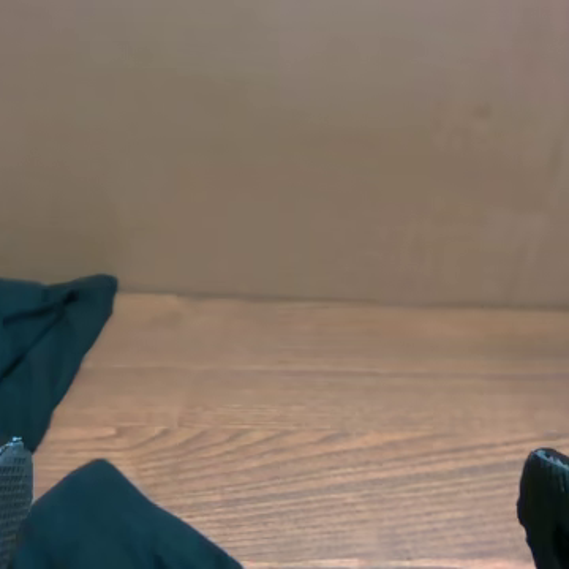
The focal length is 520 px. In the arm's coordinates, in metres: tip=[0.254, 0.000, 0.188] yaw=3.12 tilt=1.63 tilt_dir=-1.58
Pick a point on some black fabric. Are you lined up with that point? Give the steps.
Black fabric: at (97, 527)
Spot straight below the gripper: below the image
Error right in the image ≈ -0.089 m
Error up in the image ≈ 0.142 m
Image right, in the arm's axes = (cos(yaw), sin(yaw)) = (cos(3.12), sin(3.12)) = (-1.000, 0.022)
Image up, in the arm's axes = (-sin(yaw), cos(yaw)) = (-0.022, -1.000)
Move = error right × image right + error up × image up = -0.089 × (-1.000, 0.022) + 0.142 × (-0.022, -1.000) = (0.086, -0.144) m
Goal = tip + move = (0.254, 0.000) + (0.086, -0.144) = (0.340, -0.144) m
Length of the move = √(0.086² + (-0.144)²) = 0.168 m
Lined up (within 0.02 m)? 0.168 ≥ 0.02, so no
